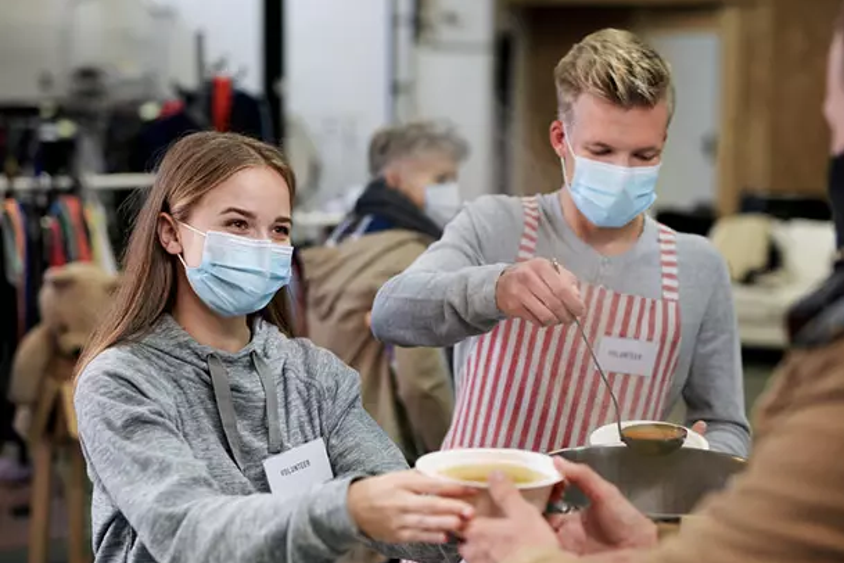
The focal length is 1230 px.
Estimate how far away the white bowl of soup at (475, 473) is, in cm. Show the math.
Opposite edges: (417, 470), (558, 470)
Real size: about 14.7 cm
Size in pixels = 558 - 417 = 141 px
Depth = focal length * real size / size in pixels = 1230 * 14.7 / 141 = 128.2 cm
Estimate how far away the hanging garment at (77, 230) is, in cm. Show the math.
Opposite edges: (68, 194), (85, 261)
Real size: about 25.8 cm
Size in pixels = sqrt((85 - 68)^2 + (261 - 194)^2) = 69 px
Depth = focal length * real size / size in pixels = 1230 * 25.8 / 69 = 459.9 cm
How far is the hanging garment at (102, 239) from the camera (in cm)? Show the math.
Opposite edges: (92, 194), (109, 273)
Real size: about 30.4 cm
Size in pixels = sqrt((109 - 92)^2 + (273 - 194)^2) = 81 px
Depth = focal length * real size / size in pixels = 1230 * 30.4 / 81 = 461.6 cm
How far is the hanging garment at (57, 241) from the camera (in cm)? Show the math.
Opposite edges: (52, 216), (58, 266)
Real size: about 18.7 cm
Size in pixels = sqrt((58 - 52)^2 + (266 - 216)^2) = 50 px
Depth = focal length * real size / size in pixels = 1230 * 18.7 / 50 = 460.0 cm
